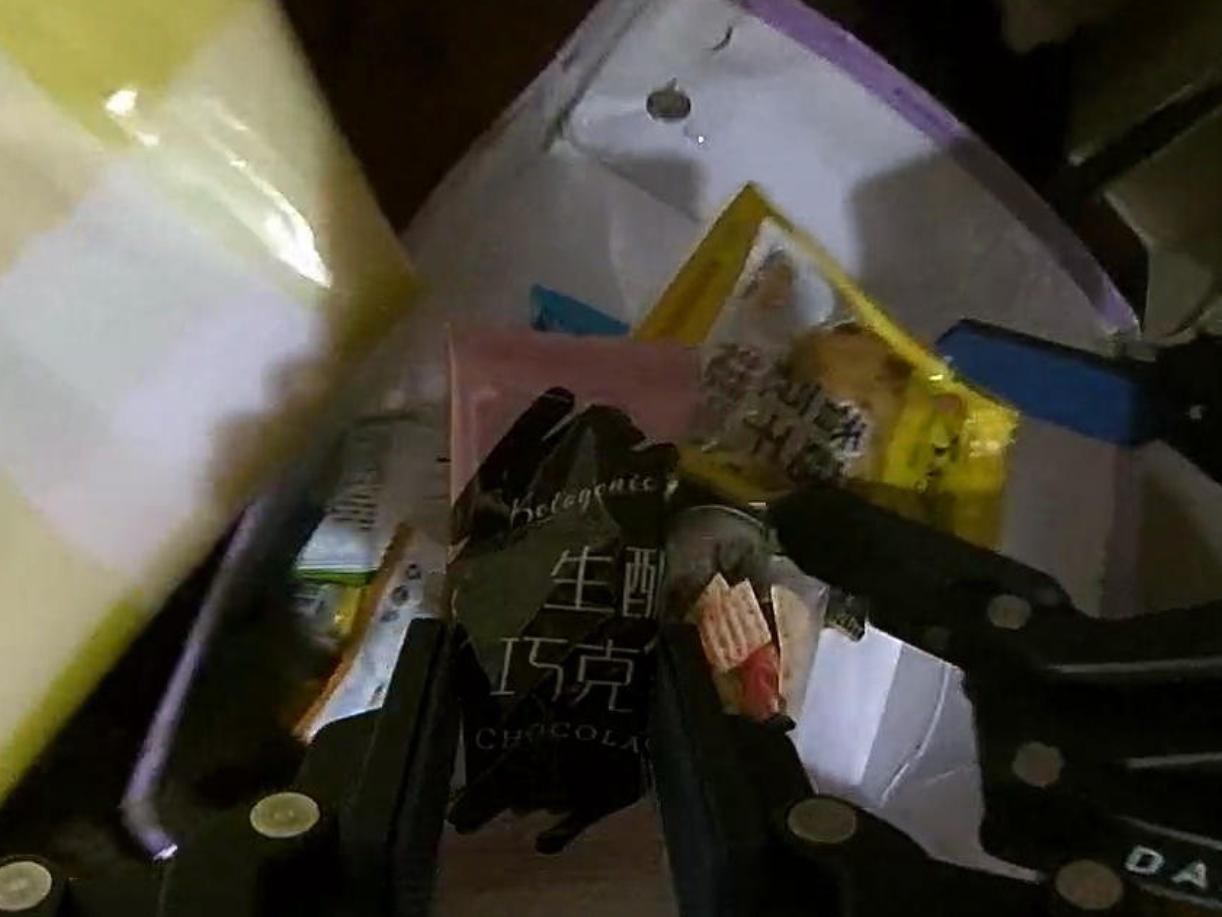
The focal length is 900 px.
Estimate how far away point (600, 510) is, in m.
0.118
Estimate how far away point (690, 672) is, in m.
0.105
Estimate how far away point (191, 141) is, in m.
0.148
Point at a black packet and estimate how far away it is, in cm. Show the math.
Pixel: (558, 525)
Endpoints: (534, 811), (573, 397)
Span in the image = √((573 - 534)² + (811 - 397)²) = 416 px
Real span ≈ 5.7 cm
Depth = focal length × real span / span in the image = 900 × 5.7 / 416 = 12.3 cm
